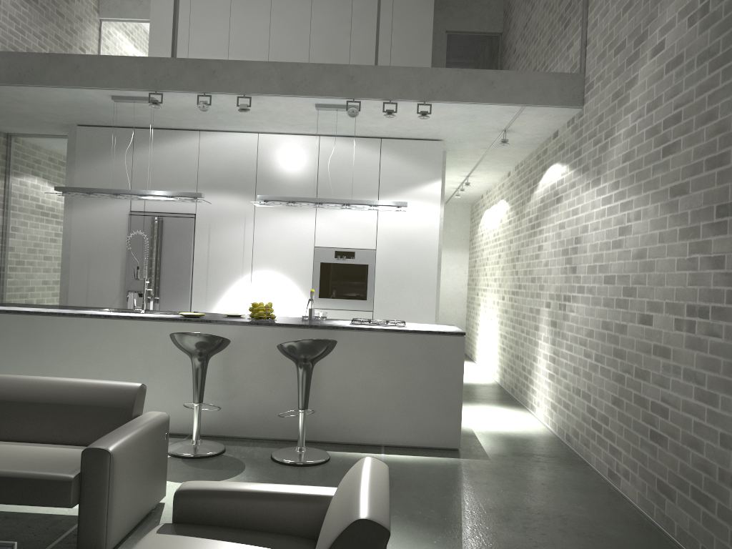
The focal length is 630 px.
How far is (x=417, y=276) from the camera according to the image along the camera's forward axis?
7153 mm

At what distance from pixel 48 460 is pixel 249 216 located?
4398mm

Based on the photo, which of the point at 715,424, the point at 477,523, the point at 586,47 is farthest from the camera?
the point at 586,47

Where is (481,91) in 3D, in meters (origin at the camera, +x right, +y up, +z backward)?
(1.03, 1.63, -5.65)

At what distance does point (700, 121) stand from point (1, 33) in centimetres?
787

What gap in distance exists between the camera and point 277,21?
9.37 m

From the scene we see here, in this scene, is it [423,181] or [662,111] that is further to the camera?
[423,181]

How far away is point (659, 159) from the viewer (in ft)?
13.1

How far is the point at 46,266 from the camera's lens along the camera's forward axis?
7927 millimetres

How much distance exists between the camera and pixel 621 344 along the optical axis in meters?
4.48

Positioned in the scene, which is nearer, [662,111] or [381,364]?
[662,111]

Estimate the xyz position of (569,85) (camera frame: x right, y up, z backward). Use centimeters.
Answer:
(181, 168, -563)

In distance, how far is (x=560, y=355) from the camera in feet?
19.7

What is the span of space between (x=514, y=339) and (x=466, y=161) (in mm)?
2414

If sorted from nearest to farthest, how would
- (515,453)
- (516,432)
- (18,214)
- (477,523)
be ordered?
(477,523) < (515,453) < (516,432) < (18,214)

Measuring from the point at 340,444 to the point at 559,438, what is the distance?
2.06m

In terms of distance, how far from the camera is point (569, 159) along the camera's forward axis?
599 cm

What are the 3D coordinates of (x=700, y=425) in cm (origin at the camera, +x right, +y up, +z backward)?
(176, -79, -333)

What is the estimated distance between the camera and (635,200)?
4342mm

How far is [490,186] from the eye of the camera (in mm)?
10452

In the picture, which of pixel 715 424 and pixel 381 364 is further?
pixel 381 364

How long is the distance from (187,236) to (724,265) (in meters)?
5.55

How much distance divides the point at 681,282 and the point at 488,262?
674 centimetres
